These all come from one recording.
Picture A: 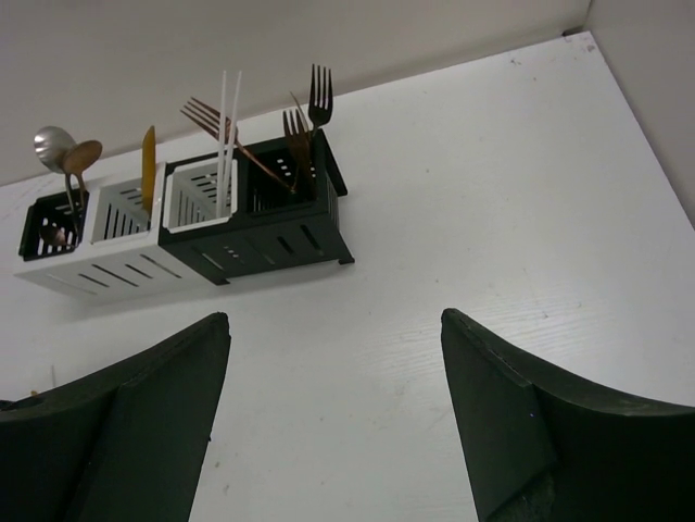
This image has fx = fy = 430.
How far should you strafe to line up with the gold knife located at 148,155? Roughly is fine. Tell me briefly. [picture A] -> Something like 22 cm to the left.
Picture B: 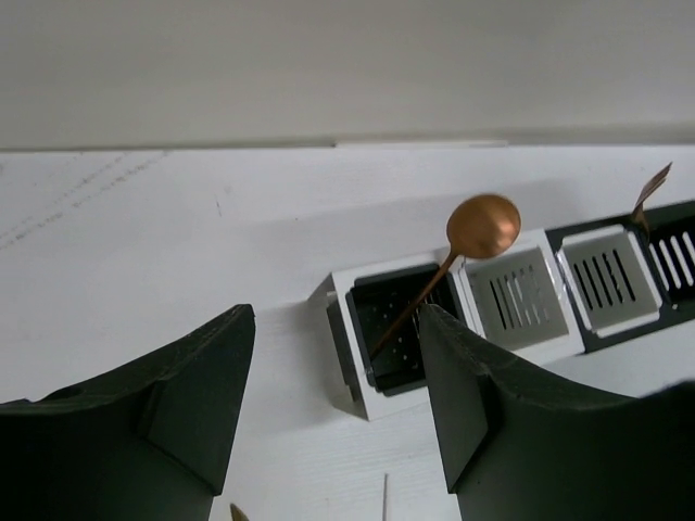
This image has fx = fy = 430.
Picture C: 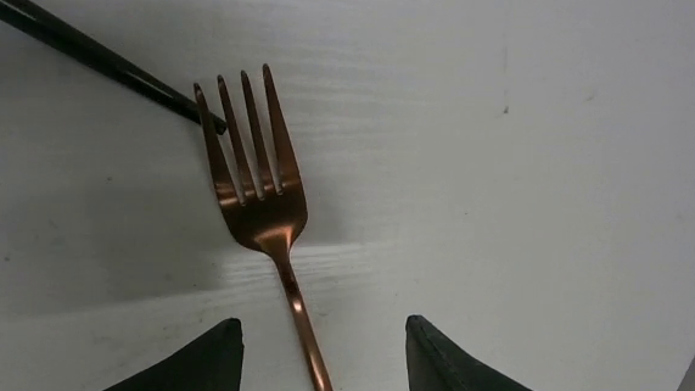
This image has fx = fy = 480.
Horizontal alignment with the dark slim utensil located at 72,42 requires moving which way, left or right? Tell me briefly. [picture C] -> Left, as far as I can tell.
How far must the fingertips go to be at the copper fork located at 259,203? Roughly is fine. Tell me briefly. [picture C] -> My estimate: 4 cm.
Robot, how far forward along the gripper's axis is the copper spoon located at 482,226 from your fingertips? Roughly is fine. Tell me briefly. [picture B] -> Around 12 cm forward.
